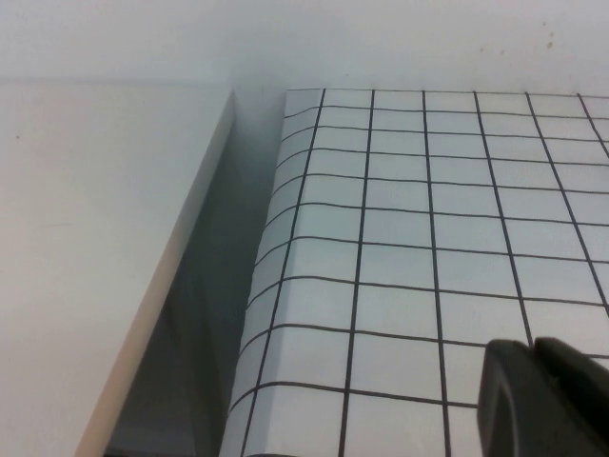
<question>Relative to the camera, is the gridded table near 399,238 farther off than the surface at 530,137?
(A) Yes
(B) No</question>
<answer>B</answer>
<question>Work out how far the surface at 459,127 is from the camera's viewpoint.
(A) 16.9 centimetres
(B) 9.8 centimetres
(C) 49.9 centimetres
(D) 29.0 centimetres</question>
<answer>C</answer>
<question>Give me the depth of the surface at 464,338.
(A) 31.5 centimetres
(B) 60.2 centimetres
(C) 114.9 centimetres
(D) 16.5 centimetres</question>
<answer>A</answer>
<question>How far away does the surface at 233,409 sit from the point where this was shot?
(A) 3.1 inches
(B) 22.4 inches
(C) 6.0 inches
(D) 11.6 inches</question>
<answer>D</answer>
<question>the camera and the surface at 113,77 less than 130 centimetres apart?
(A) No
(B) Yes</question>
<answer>B</answer>
